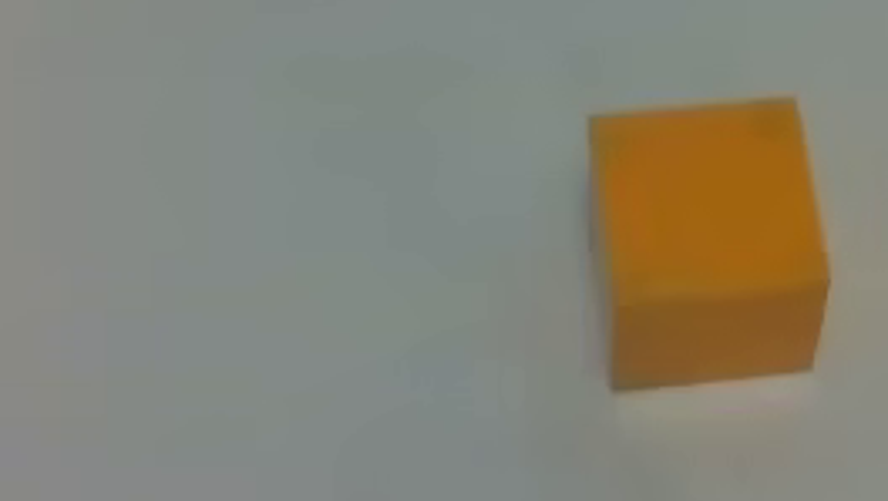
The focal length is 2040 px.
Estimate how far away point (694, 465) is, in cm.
38.3
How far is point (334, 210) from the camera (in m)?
0.410
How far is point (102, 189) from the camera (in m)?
0.411
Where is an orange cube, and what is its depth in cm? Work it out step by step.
Position in the image: (711, 243)
Opposite edges: (698, 106), (725, 380)
Size in the image = √((725 − 698)² + (380 − 106)²) = 275 px
Actual size ≈ 5.3 cm
Distance from the camera = focal length × actual size / size in the image = 2040 × 5.3 / 275 = 39.3 cm
